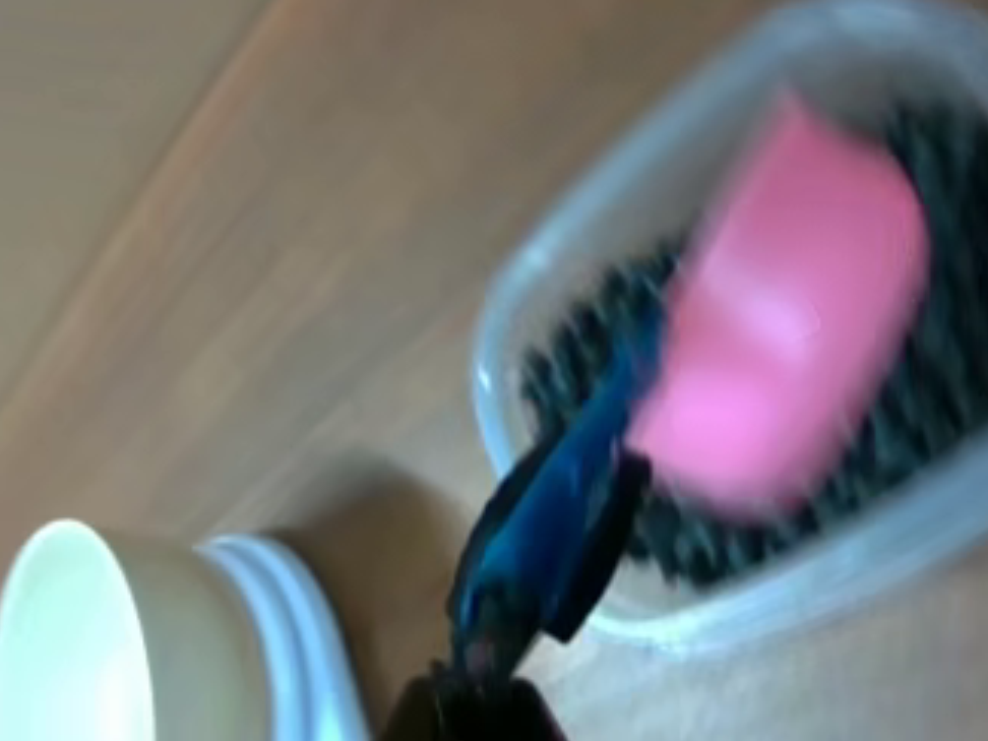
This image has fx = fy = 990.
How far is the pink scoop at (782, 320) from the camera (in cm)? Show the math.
Real size: about 8.8 cm
Opposite edges: (685, 493), (878, 150)
Apparent size = sqrt((878 - 685)^2 + (493 - 150)^2) = 394 px
Distance from the camera = focal length * real size / apparent size = 990 * 8.8 / 394 = 22.1 cm
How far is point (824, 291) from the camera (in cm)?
20.6
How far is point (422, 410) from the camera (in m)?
0.412
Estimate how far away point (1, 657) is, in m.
0.463
